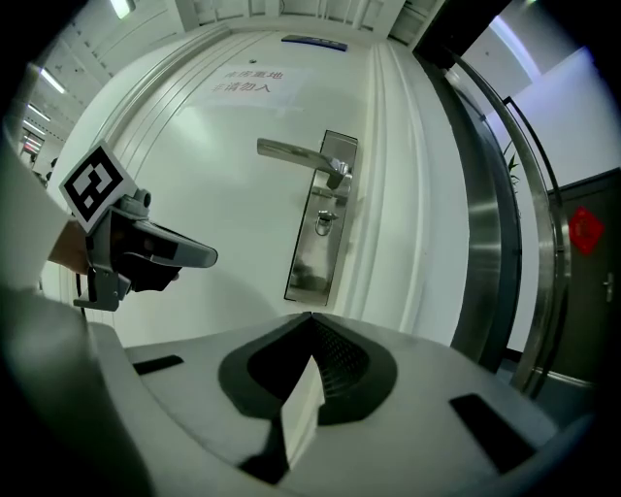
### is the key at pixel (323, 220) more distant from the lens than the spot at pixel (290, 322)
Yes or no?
Yes

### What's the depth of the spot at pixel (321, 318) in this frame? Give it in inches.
3.9

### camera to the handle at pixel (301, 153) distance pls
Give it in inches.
6.9

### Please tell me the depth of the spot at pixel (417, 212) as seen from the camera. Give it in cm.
20.9

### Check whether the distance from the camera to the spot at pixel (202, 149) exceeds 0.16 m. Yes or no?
Yes

